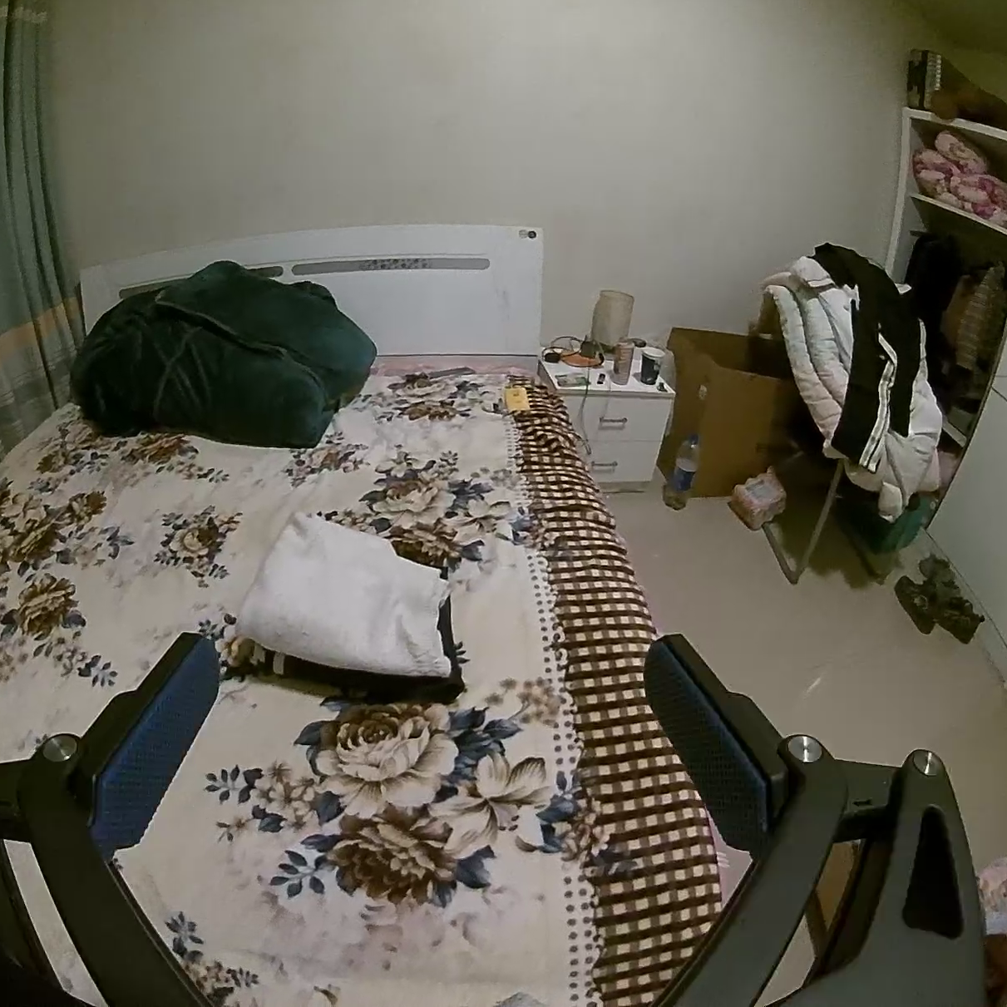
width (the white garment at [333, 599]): 27.2 cm
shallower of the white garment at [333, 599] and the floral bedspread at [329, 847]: the floral bedspread
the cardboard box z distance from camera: 160.1 cm
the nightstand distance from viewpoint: 170.8 cm
